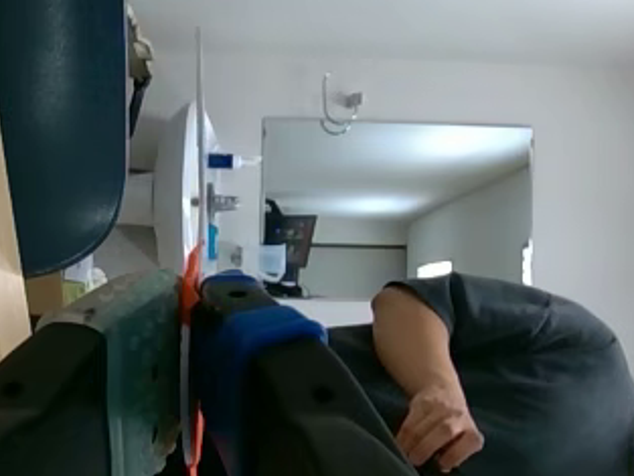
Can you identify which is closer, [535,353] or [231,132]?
[535,353]

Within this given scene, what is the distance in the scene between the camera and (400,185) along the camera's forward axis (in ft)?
10.262

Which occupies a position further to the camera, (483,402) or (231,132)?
(231,132)

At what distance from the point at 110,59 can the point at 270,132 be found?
2.138 meters

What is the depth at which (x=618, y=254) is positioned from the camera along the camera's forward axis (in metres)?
2.686

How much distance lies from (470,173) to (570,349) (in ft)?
6.229

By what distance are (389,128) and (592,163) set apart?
68.5cm

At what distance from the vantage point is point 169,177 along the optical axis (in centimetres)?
230.7

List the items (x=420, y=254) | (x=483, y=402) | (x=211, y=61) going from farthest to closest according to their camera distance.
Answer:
(x=420, y=254) > (x=211, y=61) > (x=483, y=402)

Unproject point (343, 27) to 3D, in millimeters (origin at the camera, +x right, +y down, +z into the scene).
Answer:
(77, -641, 2465)

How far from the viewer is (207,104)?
266.5 cm

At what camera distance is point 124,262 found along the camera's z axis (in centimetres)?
238.8

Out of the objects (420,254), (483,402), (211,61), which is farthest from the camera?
(420,254)

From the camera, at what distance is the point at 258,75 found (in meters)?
2.675

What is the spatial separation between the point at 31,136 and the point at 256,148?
211.4cm

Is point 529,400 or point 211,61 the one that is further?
point 211,61

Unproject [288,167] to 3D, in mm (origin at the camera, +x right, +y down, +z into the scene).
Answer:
(-109, -262, 2978)

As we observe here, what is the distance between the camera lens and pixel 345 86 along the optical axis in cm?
268.9

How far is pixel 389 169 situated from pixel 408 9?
76.1 cm

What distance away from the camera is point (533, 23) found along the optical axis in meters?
2.416

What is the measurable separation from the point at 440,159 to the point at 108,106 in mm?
2337

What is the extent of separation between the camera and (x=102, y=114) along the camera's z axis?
2.012 feet

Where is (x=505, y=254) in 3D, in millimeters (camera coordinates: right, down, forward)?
(656, 59, 2822)
